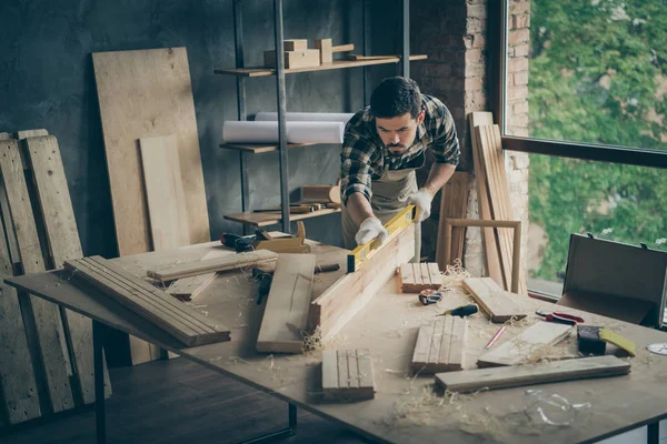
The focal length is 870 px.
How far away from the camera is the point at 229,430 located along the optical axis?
4070 mm

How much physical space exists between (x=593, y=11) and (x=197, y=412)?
312 centimetres

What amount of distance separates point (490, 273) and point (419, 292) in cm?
216

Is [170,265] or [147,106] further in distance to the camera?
[147,106]

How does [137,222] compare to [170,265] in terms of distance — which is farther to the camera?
[137,222]

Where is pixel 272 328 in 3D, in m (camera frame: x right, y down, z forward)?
(-0.20, 0.35, 2.86)

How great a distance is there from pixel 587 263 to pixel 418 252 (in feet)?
2.65

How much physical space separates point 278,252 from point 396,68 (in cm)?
224

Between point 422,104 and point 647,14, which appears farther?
point 647,14

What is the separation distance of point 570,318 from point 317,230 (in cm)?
288

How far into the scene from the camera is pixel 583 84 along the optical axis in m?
5.10

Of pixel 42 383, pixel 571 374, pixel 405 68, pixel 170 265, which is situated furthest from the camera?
pixel 405 68

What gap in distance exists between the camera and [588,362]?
2.57 metres

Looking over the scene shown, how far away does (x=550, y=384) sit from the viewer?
98.3 inches

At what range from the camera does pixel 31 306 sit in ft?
14.2

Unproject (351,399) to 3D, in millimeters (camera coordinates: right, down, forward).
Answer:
(52, 498, 2436)

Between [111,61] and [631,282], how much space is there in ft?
9.37

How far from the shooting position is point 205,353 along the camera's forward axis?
9.20 ft

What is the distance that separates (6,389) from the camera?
4.20 meters

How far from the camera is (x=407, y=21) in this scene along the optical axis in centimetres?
520

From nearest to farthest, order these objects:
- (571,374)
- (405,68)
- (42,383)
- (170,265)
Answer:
1. (571,374)
2. (170,265)
3. (42,383)
4. (405,68)

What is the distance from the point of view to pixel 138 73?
4.74m

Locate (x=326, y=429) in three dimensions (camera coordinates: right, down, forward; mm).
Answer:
(-34, 984, 4113)
